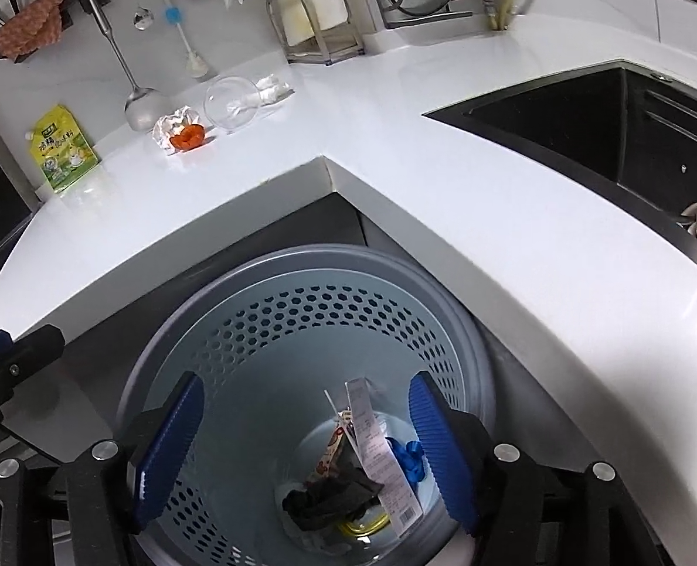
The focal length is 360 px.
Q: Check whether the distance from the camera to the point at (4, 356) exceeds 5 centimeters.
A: yes
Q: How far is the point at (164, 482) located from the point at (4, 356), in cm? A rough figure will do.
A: 12 centimeters
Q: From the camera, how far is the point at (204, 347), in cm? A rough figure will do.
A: 30 centimeters
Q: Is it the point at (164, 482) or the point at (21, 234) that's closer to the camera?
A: the point at (164, 482)
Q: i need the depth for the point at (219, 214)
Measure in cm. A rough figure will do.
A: 26 centimeters
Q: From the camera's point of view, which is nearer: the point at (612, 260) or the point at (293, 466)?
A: the point at (612, 260)
